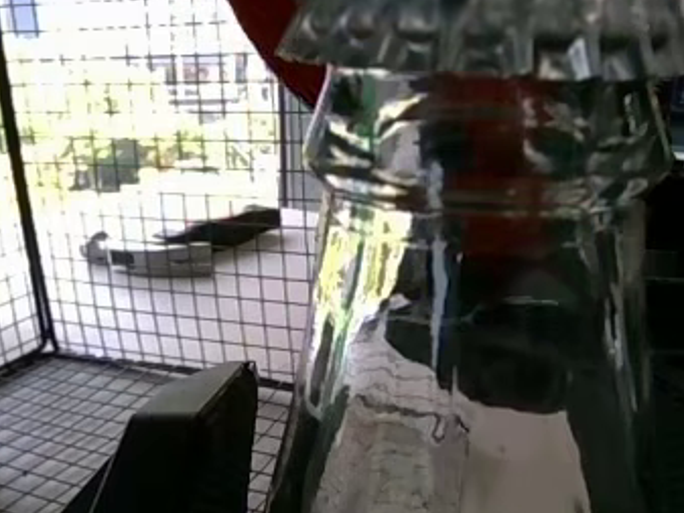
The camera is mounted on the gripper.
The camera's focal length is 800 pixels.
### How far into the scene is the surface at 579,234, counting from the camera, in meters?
Somewhere near 0.067 meters.

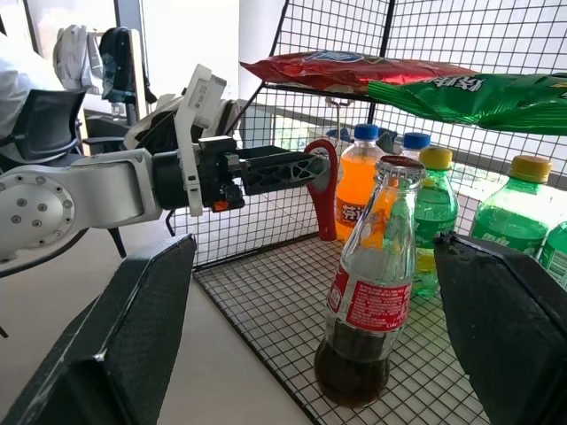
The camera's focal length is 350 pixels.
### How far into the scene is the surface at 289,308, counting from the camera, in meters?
Somewhere near 0.347 meters.

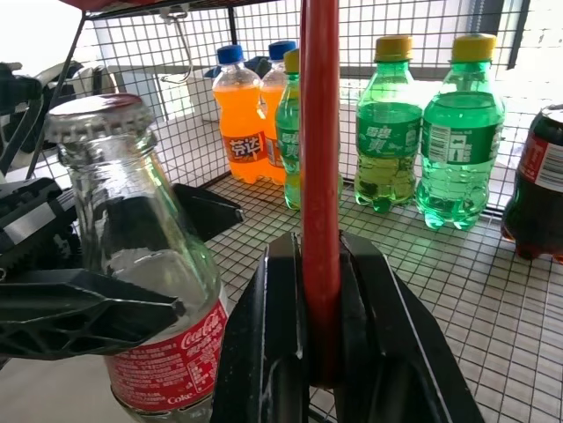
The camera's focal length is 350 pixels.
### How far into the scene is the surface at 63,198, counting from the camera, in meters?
Somewhere near 0.145 meters.

